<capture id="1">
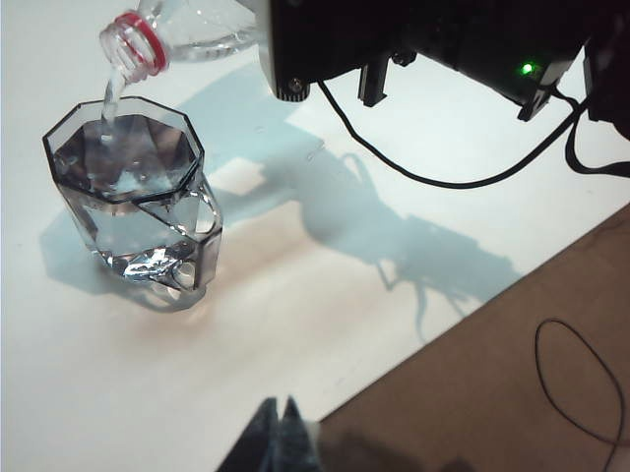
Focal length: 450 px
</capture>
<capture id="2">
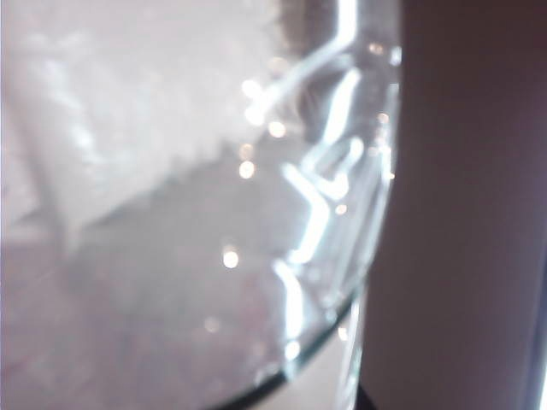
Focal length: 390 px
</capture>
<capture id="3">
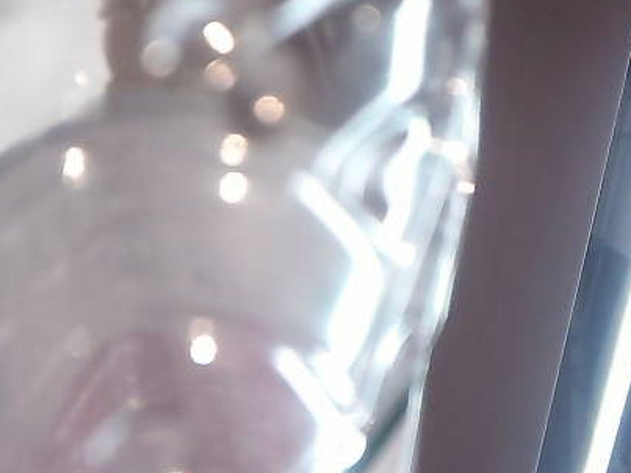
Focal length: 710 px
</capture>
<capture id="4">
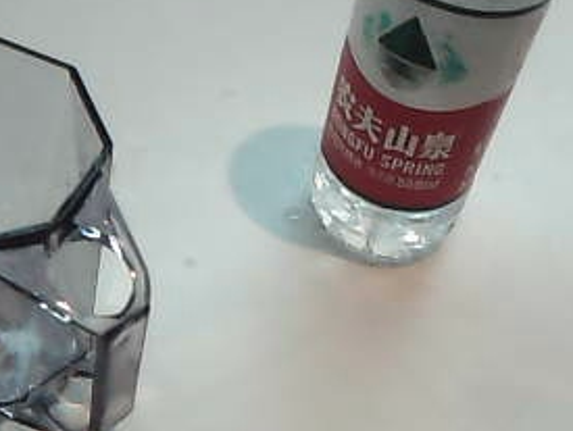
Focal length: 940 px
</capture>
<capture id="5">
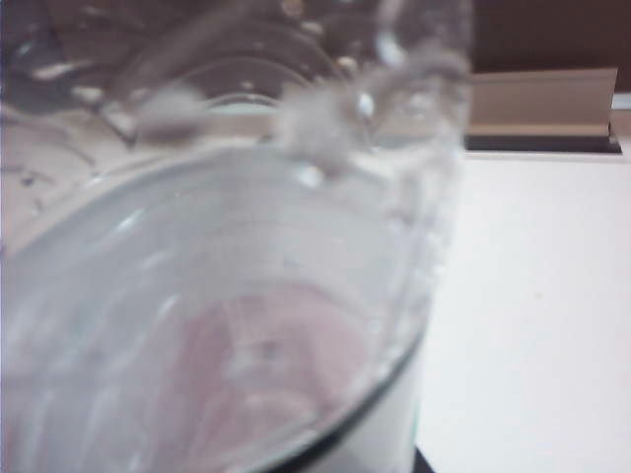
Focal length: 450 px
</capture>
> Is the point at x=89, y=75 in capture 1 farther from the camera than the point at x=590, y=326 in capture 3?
no
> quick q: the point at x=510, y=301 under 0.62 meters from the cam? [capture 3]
yes
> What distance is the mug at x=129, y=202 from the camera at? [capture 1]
approx. 0.224 meters
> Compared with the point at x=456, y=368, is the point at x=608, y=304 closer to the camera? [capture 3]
no
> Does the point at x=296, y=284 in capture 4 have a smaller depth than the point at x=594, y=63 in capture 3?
yes
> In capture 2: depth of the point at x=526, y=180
approx. 0.408 meters
